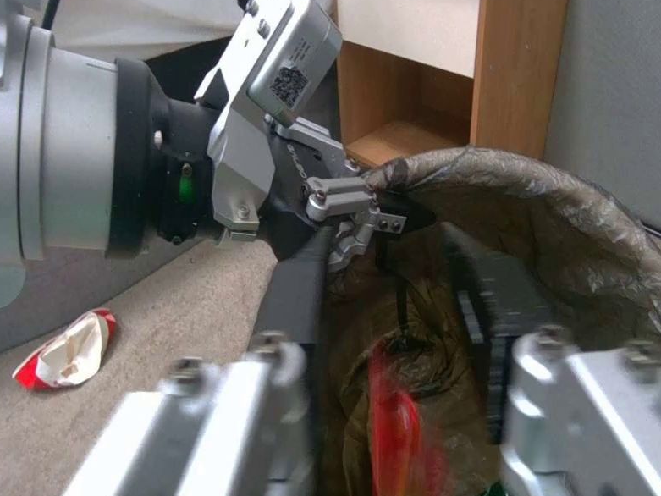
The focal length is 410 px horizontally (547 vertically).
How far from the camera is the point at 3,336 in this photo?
77.6 cm

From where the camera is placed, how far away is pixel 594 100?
752 mm

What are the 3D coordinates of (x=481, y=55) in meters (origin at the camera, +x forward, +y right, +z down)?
(0.688, 0.258, -0.247)

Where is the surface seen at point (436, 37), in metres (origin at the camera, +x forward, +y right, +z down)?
(0.745, 0.195, -0.290)

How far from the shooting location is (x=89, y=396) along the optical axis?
0.69 m

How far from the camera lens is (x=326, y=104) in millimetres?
1068

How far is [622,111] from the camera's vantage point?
28.25 inches

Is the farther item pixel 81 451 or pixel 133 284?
pixel 133 284

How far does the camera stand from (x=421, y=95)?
3.862 ft

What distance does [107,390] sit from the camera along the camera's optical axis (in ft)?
2.28

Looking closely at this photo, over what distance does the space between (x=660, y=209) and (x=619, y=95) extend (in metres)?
0.19

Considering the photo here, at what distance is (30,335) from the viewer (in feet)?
2.63

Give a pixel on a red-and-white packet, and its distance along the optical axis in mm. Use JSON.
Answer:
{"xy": [67, 352], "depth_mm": 739}

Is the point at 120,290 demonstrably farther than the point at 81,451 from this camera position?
Yes

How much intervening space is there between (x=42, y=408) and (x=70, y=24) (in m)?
0.46

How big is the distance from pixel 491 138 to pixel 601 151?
0.737ft

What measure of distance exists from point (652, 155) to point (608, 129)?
82 millimetres
